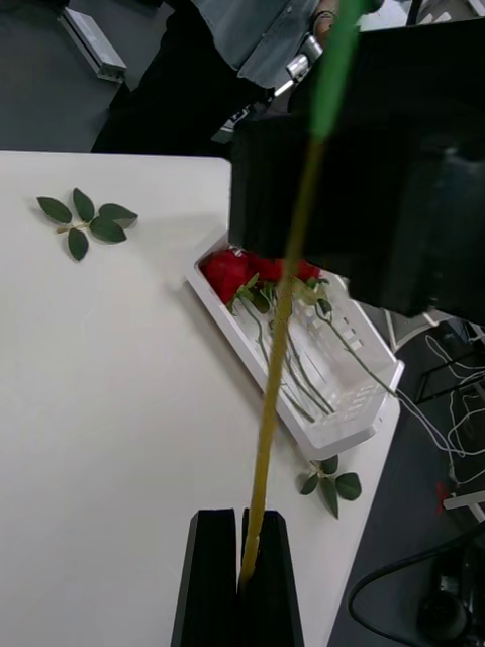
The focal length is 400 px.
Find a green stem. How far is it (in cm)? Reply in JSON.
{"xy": [348, 347], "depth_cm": 75.7}
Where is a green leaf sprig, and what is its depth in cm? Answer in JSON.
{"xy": [349, 486], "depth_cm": 62.4}
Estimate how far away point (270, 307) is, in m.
0.702
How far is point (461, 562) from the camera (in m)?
1.990
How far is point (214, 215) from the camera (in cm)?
78.0
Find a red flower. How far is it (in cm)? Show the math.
Location: (226, 273)
Endpoints: (211, 255), (242, 285)
Size in pixels = sqrt((242 - 211)**2 + (285 - 255)**2) = 43 px
Real size ~ 6.6 cm
Depth = focal length * real size / size in pixels = 400 * 6.6 / 43 = 61.4 cm
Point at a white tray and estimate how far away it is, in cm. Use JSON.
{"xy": [359, 407], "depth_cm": 63.3}
